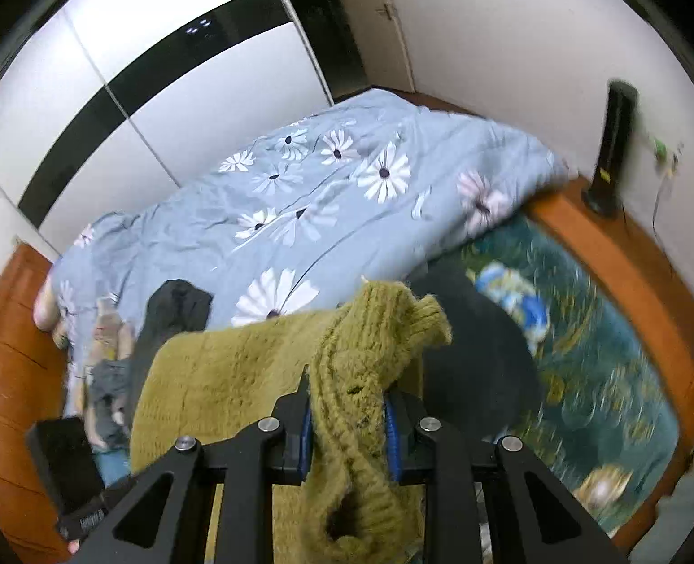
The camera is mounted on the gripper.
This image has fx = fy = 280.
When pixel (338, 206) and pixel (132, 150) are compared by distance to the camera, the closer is pixel (338, 206).
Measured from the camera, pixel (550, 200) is 49 centimetres away.
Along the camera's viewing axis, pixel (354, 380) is 9 centimetres out.
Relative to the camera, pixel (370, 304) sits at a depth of 11 centimetres.
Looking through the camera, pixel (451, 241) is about 49 centimetres away.
